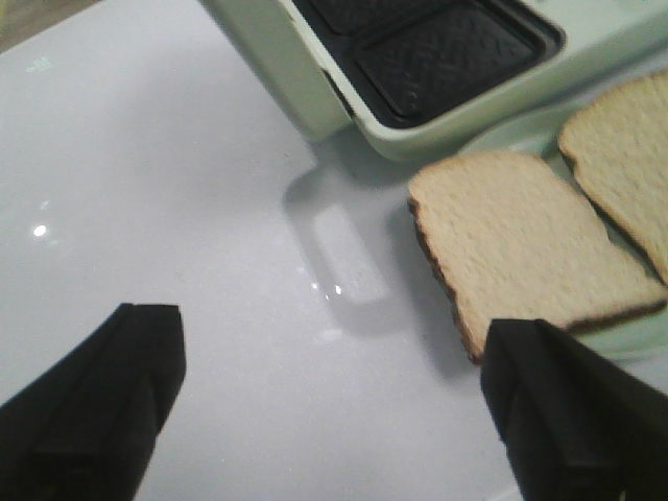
Between the spot at pixel x=263, y=296 and the spot at pixel x=294, y=143, the greater distance from the camera belongs to the spot at pixel x=294, y=143.
The distance between the camera and the spot at pixel x=132, y=80 comes out to 594 millimetres.
Of the spot at pixel x=342, y=467 and the spot at pixel x=3, y=355, nearest the camera position is the spot at pixel x=342, y=467.
For the spot at pixel x=112, y=484 versus the spot at pixel x=241, y=172, the deeper object is the spot at pixel x=241, y=172.
From the spot at pixel x=112, y=484 to the spot at pixel x=3, y=355 it is 426 millimetres.
The straight-line distance between the spot at pixel x=241, y=172 and the spot at pixel x=263, y=296 is 131 millimetres.
